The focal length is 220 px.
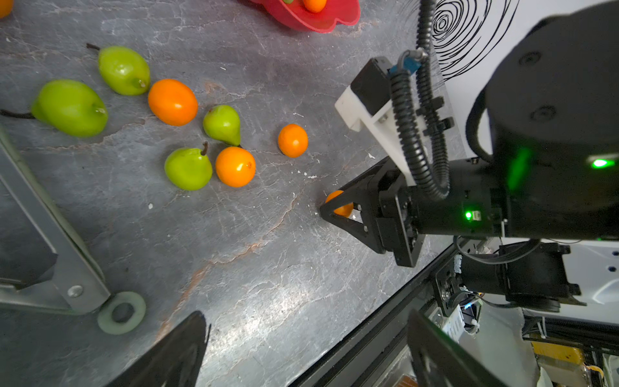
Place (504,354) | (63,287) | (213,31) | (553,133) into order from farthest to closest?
1. (504,354)
2. (213,31)
3. (63,287)
4. (553,133)

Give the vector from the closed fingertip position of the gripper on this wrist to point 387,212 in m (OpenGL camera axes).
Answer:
(0.060, 0.038, -0.068)

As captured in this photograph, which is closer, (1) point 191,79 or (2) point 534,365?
(1) point 191,79

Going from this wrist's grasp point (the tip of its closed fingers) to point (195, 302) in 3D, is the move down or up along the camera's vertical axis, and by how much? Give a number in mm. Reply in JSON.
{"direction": "down", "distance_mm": 27}

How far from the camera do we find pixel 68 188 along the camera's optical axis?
0.140 m

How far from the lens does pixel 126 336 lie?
0.142 m

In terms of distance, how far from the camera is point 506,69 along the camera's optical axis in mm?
95

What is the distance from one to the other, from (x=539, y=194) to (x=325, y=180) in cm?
19.0

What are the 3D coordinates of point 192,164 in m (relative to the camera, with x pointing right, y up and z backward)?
(-0.082, 0.021, -0.156)

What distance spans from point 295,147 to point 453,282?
14.13 inches

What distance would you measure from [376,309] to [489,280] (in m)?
0.223

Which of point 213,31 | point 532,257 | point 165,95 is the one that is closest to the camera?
point 165,95

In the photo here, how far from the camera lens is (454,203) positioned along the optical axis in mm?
155

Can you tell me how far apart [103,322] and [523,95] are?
0.245 meters

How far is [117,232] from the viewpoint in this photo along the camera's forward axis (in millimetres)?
150

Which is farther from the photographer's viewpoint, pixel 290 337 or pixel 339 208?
pixel 339 208

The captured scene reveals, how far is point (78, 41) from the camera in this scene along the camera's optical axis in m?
0.157

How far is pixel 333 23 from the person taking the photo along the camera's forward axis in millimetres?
257

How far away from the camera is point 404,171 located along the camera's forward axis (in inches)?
6.55

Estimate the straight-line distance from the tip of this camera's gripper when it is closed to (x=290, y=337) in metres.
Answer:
0.135

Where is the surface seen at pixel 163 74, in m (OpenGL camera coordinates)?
(-0.123, 0.098, -0.187)

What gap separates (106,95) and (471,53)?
78.5 cm

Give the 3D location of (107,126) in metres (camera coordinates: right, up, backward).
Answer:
(-0.145, 0.047, -0.157)

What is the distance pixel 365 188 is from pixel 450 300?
318mm

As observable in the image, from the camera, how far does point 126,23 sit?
17.7cm

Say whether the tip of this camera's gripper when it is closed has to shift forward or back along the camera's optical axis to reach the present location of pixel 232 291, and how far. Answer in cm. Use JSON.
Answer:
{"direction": "forward", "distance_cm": 8.9}
